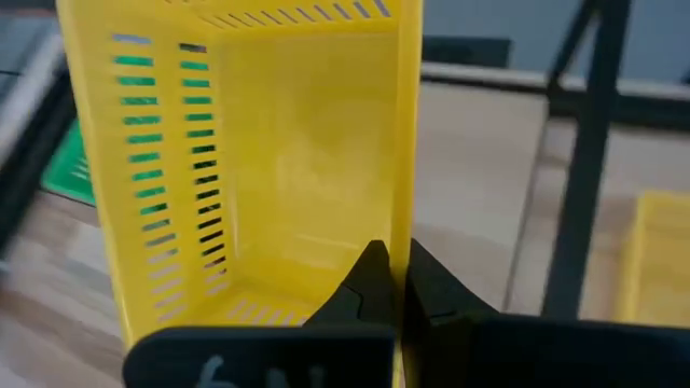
point (433, 360) observed depth ... 0.060 meters
camera-to-point (210, 294) distance ... 0.164 meters
distance from camera to point (15, 79) ... 0.574 meters
camera-to-point (322, 193) distance ... 0.150 meters
dist point (210, 294) to point (15, 79) ... 0.685 meters
camera-to-point (303, 38) distance ... 0.141 meters
point (616, 51) range from camera ... 0.131 meters
camera range to point (247, 203) ... 0.165 meters
